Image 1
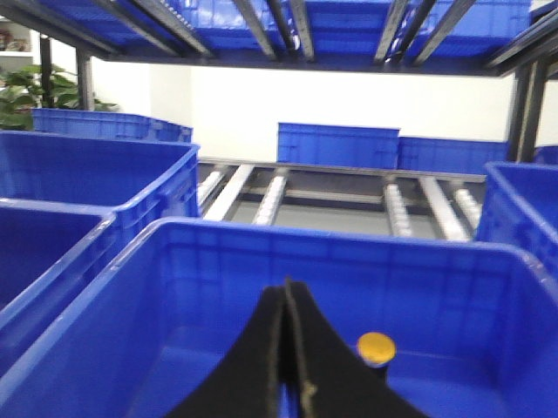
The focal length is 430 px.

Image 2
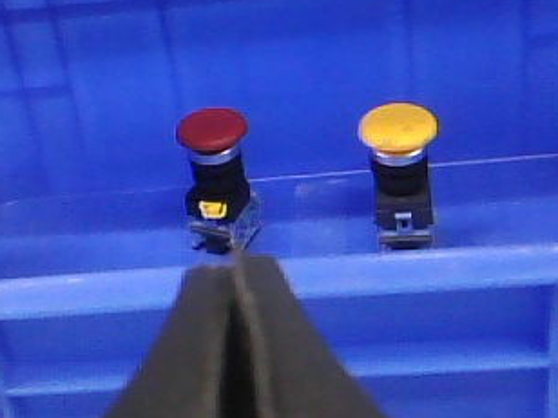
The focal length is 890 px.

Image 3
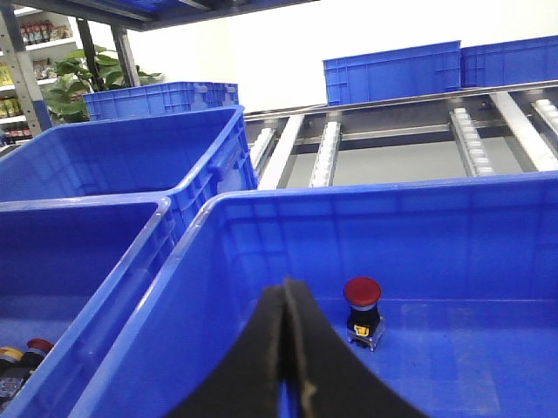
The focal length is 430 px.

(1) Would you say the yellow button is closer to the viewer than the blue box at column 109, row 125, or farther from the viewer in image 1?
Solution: closer
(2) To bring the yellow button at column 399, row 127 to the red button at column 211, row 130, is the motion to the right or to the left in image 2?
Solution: left
